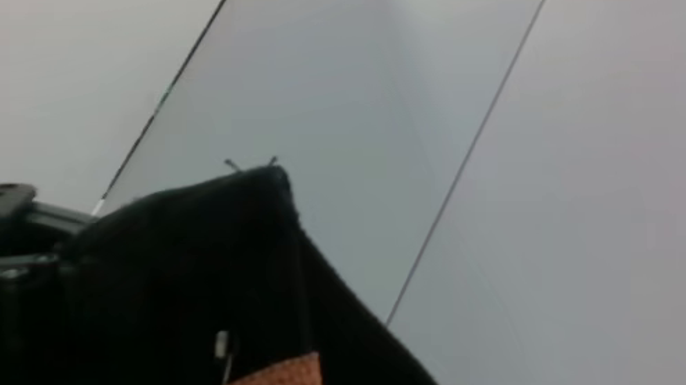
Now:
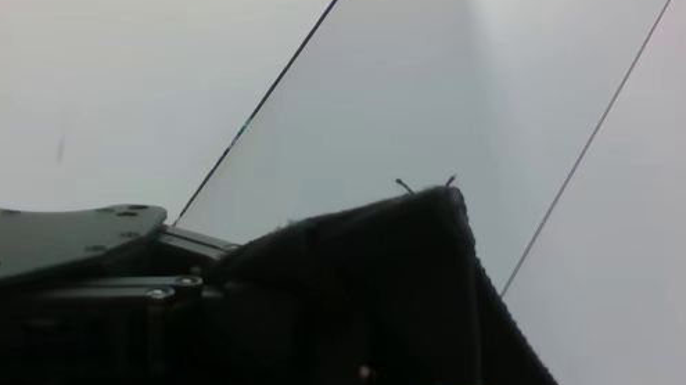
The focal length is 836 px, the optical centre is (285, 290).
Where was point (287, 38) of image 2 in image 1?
[197, 10]
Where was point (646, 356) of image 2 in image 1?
[559, 300]
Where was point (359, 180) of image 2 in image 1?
[279, 150]
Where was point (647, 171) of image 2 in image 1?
[552, 120]
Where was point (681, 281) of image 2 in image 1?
[587, 225]
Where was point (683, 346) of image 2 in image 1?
[593, 287]
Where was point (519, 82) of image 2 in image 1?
[426, 40]
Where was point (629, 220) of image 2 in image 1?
[537, 170]
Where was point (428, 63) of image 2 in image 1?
[338, 27]
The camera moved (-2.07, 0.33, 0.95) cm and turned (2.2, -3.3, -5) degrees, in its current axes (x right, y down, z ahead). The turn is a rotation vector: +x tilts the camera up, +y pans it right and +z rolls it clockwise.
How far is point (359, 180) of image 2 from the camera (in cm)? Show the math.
In image 1: (279, 150)
Lens distortion: small
Corrected for the turn = (279, 150) rotated by (-2.2, 3.3, 5) degrees = (338, 185)
Parallax in x = 338 - 359 = -21 px
Pixels from centre = 338 - 285 = 53 px
Depth = (focal length * move right - pixels from centre * move ahead) / parallax = (836 * (-2.07) - 53 * 0.95) / (-21) = (-1730.52 - 50.35) / (-21) = -1780.87 / (-21) = 84.8 cm
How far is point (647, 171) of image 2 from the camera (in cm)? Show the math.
In image 1: (552, 120)
Lens distortion: small
Corrected for the turn = (552, 120) rotated by (-2.2, 3.3, 5) degrees = (617, 176)
Parallax in x = 617 - 647 = -30 px
Pixels from centre = 617 - 285 = 332 px
Depth = (focal length * move right - pixels from centre * move ahead) / parallax = (836 * (-2.07) - 332 * 0.95) / (-30) = (-1730.52 - 315.4) / (-30) = -2045.92 / (-30) = 68.2 cm
